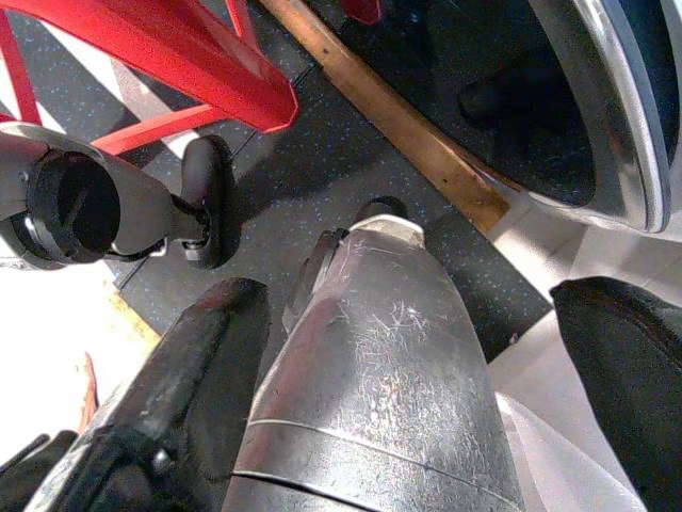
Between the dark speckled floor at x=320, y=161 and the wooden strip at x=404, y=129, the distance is 5.4 inches.
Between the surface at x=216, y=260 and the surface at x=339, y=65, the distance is 13.7 inches.
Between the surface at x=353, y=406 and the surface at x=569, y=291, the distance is 2.3 inches.
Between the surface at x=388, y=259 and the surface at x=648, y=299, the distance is 4.4 inches.
